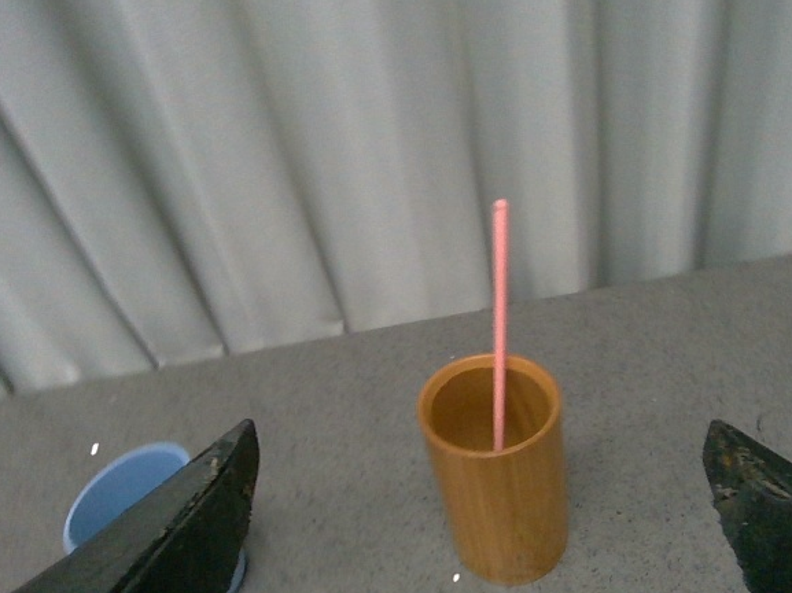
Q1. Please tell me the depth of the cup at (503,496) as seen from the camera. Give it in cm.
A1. about 29.8 cm

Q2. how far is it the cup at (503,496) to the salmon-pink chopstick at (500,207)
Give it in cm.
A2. about 16.2 cm

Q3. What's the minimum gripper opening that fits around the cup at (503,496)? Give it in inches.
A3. about 2.9 in

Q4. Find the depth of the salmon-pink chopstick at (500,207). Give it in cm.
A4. about 31.6 cm

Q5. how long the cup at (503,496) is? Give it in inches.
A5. about 5.9 in

